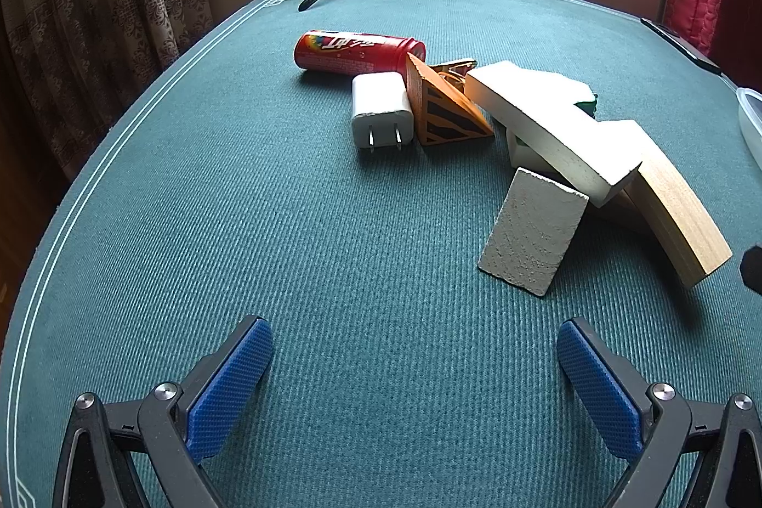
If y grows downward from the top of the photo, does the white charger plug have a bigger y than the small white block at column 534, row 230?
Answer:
No.
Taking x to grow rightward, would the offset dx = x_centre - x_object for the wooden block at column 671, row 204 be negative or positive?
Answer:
Negative.
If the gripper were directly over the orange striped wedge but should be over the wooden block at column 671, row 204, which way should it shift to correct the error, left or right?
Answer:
Right.
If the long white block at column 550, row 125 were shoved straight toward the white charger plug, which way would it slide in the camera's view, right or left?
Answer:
Left.
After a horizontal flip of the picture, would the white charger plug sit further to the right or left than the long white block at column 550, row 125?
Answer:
Right.
